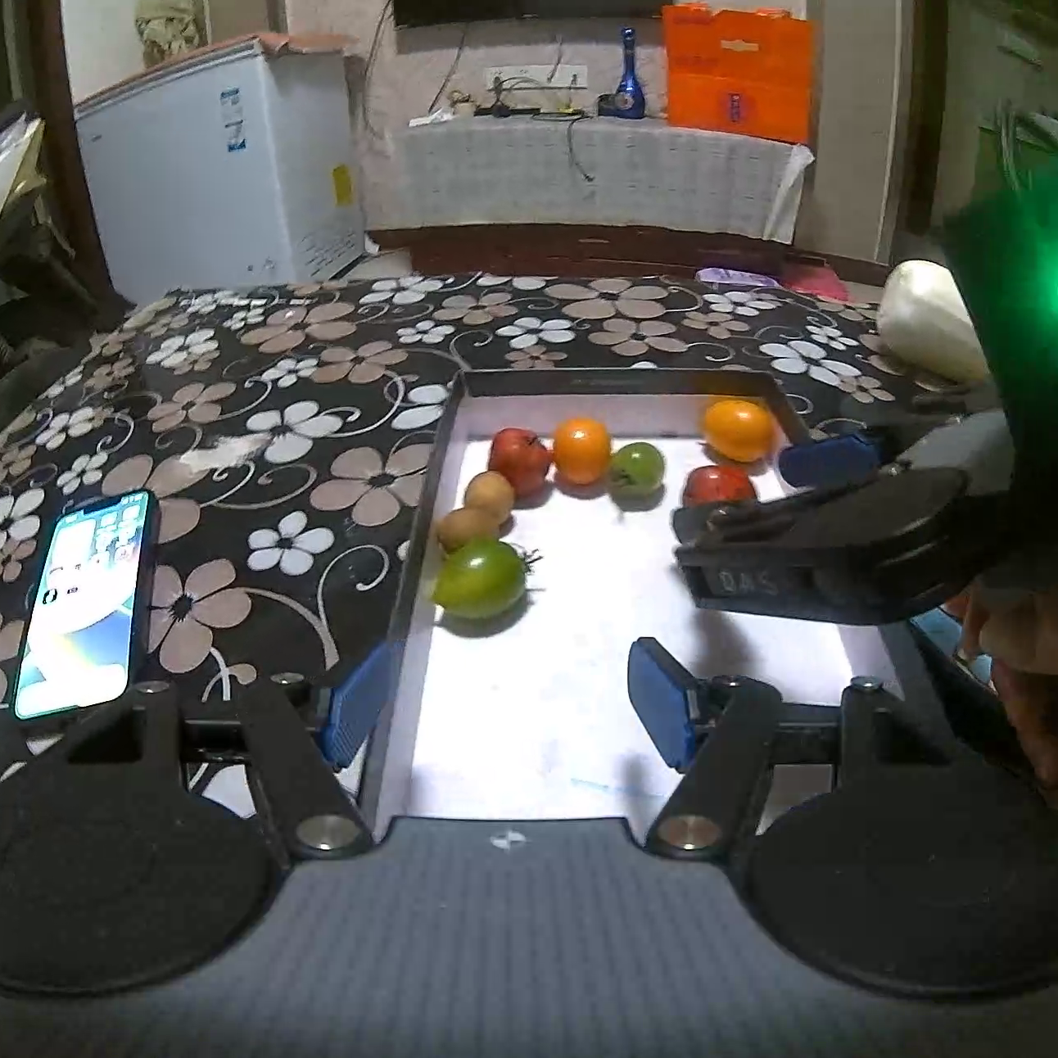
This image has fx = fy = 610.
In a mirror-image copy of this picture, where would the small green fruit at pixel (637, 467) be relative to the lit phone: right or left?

Left

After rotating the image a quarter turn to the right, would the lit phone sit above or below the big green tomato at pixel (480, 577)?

Above

